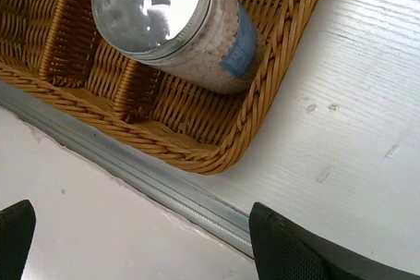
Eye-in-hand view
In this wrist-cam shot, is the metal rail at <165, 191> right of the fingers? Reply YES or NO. YES
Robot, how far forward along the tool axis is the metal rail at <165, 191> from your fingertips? around 0.116 meters
